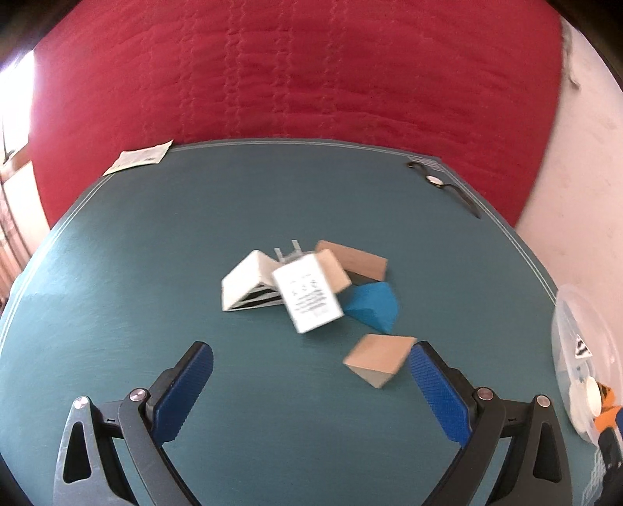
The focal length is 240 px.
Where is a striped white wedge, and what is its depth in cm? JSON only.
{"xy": [249, 286], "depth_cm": 15.3}
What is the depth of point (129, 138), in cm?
36.7
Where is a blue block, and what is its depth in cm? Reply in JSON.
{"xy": [374, 306], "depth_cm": 15.6}
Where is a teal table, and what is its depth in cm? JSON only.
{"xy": [195, 218], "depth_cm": 23.6}
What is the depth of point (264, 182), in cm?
30.1
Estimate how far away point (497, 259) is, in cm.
24.5
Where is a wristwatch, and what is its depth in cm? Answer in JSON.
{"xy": [442, 183], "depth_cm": 35.8}
